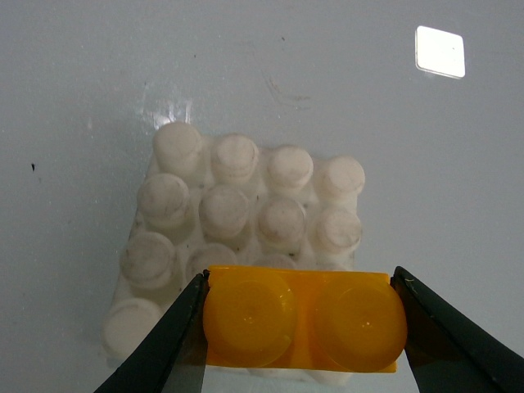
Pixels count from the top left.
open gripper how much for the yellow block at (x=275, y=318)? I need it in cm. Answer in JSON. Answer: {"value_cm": 2.6}
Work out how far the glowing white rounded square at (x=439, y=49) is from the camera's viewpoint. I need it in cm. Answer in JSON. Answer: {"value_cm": 26.5}
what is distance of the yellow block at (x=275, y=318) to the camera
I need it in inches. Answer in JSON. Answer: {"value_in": 3.3}
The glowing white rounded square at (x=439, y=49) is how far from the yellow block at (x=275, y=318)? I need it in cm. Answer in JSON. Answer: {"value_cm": 27.7}
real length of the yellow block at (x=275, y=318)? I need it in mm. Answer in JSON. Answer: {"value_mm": 52}
